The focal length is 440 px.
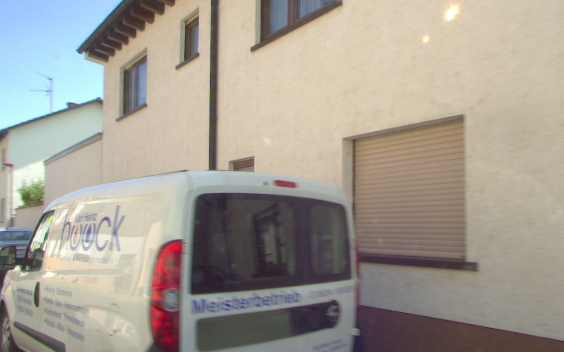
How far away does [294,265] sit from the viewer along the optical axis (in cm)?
281

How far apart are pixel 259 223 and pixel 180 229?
5.96 feet

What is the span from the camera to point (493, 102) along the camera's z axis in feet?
12.7

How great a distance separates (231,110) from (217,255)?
5.03 m

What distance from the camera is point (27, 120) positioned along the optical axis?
999 inches

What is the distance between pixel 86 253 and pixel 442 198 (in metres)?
3.20

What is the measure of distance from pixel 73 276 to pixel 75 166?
1258 cm

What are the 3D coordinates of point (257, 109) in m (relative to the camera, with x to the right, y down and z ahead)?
(-0.35, -0.95, 6.76)

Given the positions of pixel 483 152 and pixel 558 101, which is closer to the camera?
pixel 558 101

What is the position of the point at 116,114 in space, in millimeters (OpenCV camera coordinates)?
(-4177, -1480, 11834)

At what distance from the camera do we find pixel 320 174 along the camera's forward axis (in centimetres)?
555

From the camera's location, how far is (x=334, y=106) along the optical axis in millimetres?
5421

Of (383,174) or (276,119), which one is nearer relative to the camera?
(383,174)

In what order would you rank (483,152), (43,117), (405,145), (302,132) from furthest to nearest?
(43,117), (302,132), (405,145), (483,152)

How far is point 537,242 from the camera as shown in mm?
3445

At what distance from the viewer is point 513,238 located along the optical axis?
360 cm

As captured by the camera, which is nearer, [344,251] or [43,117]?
[344,251]

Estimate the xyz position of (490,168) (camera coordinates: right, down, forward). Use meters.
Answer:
(1.84, -0.07, 3.81)

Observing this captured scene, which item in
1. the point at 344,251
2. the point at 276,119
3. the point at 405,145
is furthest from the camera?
the point at 276,119

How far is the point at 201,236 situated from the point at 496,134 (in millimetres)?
2769

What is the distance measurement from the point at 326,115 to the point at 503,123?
223cm

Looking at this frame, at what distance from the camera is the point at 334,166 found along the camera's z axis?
17.6ft

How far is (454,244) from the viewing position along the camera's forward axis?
13.7 feet
